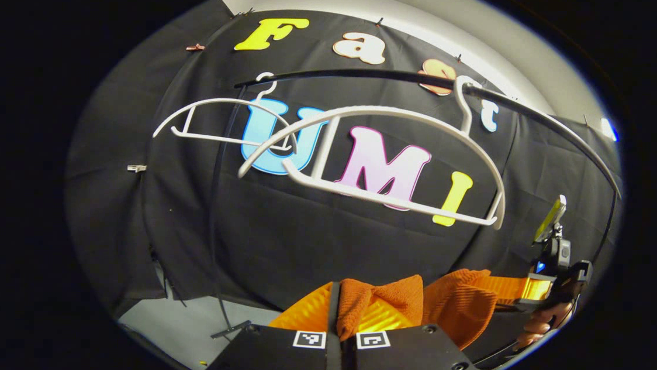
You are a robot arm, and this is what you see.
Along the viewing direction, how far away is the spot at pixel x=316, y=269? Roughly is fine.

Close to 760 mm.

Between the black rail @ x=377, y=74 and the spot at pixel x=207, y=177, which is further from where the shot was taken?

The farther one is the spot at pixel x=207, y=177.

what is distance of the spot at pixel x=234, y=311 to the camera
Roughly is fine.

Close to 812 mm.

Looking at this photo, what's the depth of the spot at pixel x=337, y=130? Roughly is fine.

That's 680 mm.

